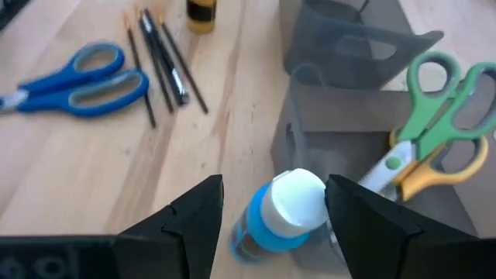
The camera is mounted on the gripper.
Prompt: Which side of the green scissors @ x=434, y=109, right or left in the camera view, faces away from the blue paint bottle @ x=280, y=211?
(A) left
(B) right
Response: (B) right

Prompt: To stretch a string straight from the camera to one object, which needs the shorter string, the blue paint bottle @ x=280, y=211 or the green scissors @ x=434, y=109?
(A) the blue paint bottle
(B) the green scissors
Response: (A) the blue paint bottle

Prompt: To move the green scissors @ x=434, y=109 onto the spot of the blue paint bottle @ x=280, y=211 by the shortest path, which way does it go in the image, right or left?
(A) left
(B) right
Response: (A) left

Prompt: If this photo were rotated 180 degrees, which would then sit nearer the top edge, the blue paint bottle @ x=280, y=211 or the green scissors @ x=434, y=109?
(A) the green scissors
(B) the blue paint bottle
Response: (B) the blue paint bottle

